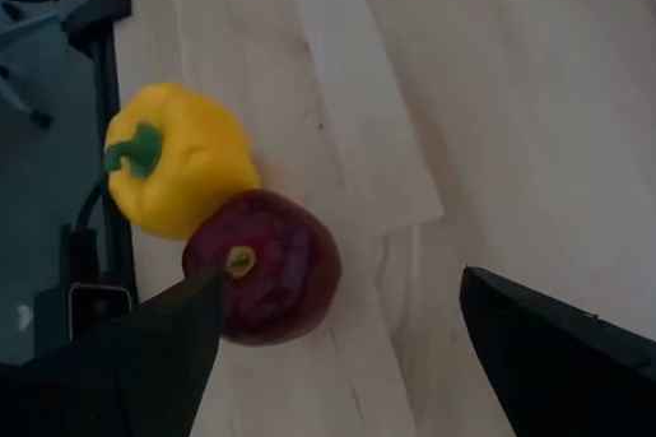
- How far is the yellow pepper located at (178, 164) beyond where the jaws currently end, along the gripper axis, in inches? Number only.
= 3.4
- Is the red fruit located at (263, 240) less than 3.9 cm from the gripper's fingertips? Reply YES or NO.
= NO
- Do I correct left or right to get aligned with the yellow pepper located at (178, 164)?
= left
